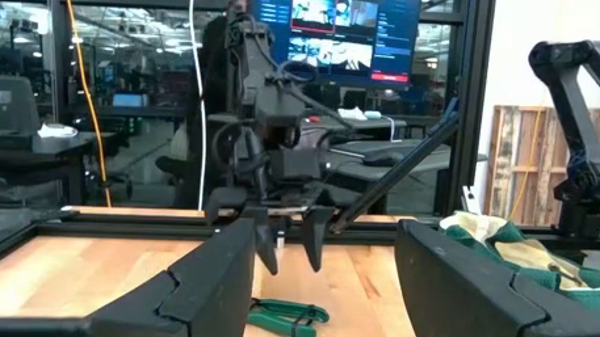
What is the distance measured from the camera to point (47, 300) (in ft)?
1.648

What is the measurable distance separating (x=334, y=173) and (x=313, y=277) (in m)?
0.523

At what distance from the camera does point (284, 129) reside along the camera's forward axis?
0.509m

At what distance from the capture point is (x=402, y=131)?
5.249ft

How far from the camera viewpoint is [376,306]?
1.774 ft

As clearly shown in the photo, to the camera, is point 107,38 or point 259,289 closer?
point 259,289

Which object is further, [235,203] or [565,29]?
[565,29]

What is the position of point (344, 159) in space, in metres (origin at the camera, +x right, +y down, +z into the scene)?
(0.123, -0.026, 1.195)

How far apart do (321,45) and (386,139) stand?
16.99 inches

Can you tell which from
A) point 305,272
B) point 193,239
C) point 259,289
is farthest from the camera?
point 193,239

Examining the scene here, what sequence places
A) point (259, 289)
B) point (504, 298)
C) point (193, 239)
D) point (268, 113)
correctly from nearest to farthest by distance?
point (504, 298), point (268, 113), point (259, 289), point (193, 239)

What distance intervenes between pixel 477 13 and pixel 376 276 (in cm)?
60.2

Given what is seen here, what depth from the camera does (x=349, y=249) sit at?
28.41 inches

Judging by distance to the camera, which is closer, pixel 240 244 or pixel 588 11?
pixel 240 244

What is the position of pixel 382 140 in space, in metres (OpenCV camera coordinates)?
(0.297, -0.100, 1.547)

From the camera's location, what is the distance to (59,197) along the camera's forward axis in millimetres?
2142

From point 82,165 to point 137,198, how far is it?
1379 millimetres

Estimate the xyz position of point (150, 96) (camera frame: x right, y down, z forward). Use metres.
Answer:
(-1.261, -0.607, 3.519)

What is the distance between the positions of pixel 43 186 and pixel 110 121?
1.431 metres

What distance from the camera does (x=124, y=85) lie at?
3.493 m

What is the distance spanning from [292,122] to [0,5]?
154.22 inches

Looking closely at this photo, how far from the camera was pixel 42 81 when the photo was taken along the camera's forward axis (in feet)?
11.190

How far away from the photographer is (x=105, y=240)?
69.9 centimetres
